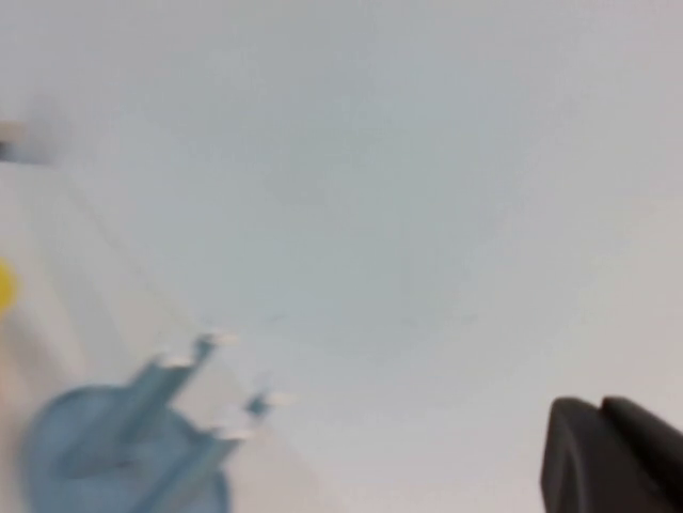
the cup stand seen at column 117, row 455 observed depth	21 in
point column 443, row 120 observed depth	24 in
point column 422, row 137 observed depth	24 in
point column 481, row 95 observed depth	23 in
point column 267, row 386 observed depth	28 in
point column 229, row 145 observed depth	28 in
